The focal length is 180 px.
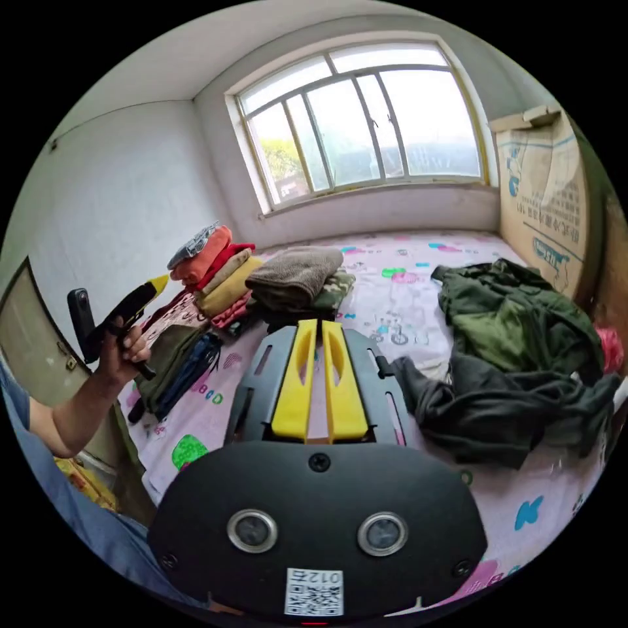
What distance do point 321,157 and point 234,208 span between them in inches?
49.73

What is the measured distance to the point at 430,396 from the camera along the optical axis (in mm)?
298

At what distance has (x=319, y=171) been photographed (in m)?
1.534

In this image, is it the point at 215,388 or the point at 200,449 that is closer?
the point at 200,449

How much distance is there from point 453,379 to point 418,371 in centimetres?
9.1

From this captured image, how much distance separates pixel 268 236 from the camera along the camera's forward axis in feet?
7.017

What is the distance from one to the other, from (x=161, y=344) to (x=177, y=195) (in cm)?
179.5

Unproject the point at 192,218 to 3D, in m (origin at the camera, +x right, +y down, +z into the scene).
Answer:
(-1.372, -1.138, 1.578)

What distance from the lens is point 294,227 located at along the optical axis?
76.23 inches

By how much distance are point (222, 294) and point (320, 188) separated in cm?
166.0

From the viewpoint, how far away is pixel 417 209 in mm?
1331

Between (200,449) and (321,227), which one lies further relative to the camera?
(321,227)

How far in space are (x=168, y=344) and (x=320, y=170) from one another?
199.4 centimetres

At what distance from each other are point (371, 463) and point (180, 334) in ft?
2.721

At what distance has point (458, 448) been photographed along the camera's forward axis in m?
0.220

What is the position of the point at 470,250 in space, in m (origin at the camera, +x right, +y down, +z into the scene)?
(1.023, -0.472, 0.913)

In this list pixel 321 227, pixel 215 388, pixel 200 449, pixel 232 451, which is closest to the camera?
pixel 232 451

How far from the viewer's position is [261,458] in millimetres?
45

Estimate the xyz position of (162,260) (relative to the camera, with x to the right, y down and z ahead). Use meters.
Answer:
(-1.516, -0.595, 1.379)

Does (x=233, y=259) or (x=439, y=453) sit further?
(x=233, y=259)

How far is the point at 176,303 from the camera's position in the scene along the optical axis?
1.449 m

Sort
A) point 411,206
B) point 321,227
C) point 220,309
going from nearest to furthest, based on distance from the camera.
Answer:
point 220,309, point 411,206, point 321,227

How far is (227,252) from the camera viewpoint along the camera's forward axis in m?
0.771
